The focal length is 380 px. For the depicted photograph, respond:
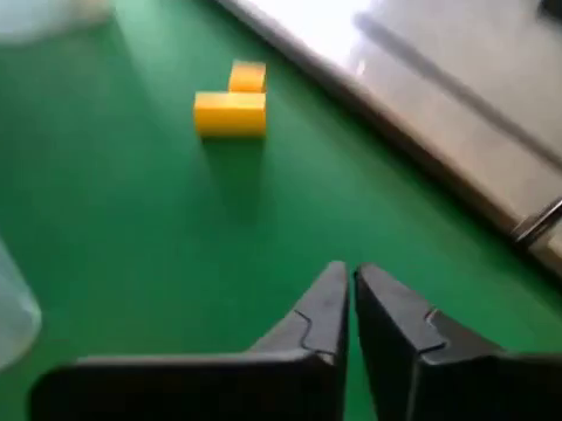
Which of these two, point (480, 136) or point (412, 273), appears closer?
point (412, 273)

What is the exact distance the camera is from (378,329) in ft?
0.254

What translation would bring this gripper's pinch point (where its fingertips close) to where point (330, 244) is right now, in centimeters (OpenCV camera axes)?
(1.7, 0.8, 18.8)

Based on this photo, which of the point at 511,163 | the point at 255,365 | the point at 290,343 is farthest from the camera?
the point at 511,163

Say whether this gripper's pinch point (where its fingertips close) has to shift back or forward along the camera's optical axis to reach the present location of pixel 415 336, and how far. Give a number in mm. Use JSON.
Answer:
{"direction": "back", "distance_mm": 45}

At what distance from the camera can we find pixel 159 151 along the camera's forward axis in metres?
0.333

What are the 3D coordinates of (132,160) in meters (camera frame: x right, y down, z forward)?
(-0.120, -0.041, 0.326)

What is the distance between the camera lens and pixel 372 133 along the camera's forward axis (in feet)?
1.178

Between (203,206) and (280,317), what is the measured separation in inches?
4.20

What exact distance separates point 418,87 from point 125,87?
1.588m

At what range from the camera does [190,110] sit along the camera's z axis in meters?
0.360

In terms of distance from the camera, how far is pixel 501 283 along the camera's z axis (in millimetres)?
283

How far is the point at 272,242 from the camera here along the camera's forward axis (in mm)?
294

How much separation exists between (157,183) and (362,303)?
25.7cm

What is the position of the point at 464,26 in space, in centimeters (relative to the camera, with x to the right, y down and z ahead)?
(99.7, -100.6, 198.3)

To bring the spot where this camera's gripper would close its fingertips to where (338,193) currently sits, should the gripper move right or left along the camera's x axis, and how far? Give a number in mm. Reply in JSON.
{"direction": "right", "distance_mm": 28}

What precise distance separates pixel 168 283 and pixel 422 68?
1839 millimetres

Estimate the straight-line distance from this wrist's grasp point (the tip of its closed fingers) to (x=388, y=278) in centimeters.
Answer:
1.8

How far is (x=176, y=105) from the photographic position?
0.362 metres

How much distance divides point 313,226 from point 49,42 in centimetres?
31.8

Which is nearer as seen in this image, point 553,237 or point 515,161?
point 553,237

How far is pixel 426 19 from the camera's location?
198.9 centimetres

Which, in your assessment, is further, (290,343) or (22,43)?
(22,43)

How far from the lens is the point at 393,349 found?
6.8 cm

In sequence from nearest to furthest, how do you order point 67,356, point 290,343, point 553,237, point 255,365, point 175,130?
1. point 255,365
2. point 290,343
3. point 67,356
4. point 553,237
5. point 175,130

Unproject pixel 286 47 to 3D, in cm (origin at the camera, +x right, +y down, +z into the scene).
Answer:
(0.6, -17.0, 40.0)

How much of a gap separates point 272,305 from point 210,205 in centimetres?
9.5
